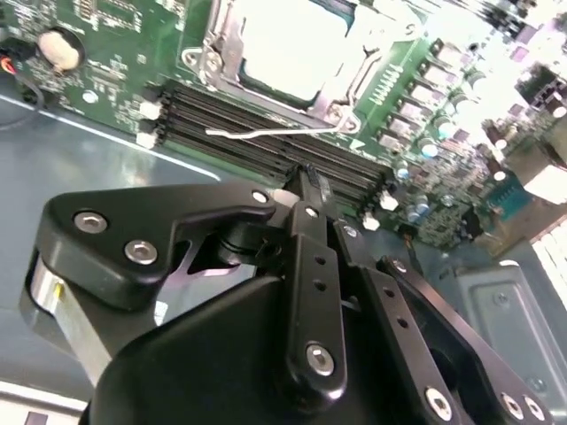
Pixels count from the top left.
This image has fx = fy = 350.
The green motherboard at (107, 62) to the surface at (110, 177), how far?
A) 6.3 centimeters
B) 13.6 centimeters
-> A) 6.3 centimeters
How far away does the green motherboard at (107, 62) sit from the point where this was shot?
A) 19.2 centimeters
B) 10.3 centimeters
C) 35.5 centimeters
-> A) 19.2 centimeters
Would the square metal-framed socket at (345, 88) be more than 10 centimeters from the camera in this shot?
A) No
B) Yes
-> B) Yes
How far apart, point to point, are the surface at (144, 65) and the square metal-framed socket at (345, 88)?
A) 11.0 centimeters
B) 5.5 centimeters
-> A) 11.0 centimeters
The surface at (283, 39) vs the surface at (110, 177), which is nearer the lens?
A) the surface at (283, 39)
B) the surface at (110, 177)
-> A) the surface at (283, 39)
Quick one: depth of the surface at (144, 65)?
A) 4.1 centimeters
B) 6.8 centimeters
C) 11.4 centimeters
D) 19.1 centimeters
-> D) 19.1 centimeters
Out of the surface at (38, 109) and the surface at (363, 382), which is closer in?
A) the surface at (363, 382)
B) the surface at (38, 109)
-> A) the surface at (363, 382)
